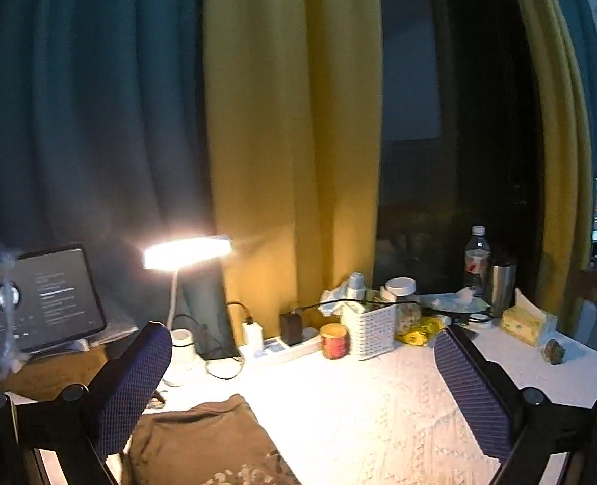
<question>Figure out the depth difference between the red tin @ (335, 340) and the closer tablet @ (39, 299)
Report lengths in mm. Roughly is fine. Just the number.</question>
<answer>234</answer>
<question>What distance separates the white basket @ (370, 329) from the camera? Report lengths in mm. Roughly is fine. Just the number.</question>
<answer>608</answer>
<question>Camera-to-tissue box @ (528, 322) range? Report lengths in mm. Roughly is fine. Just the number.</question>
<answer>549</answer>
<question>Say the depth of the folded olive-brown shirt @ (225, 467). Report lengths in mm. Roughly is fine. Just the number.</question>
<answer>346</answer>
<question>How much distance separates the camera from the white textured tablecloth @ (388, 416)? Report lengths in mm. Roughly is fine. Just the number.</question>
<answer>446</answer>
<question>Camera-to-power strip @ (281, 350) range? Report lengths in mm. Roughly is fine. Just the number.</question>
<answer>638</answer>
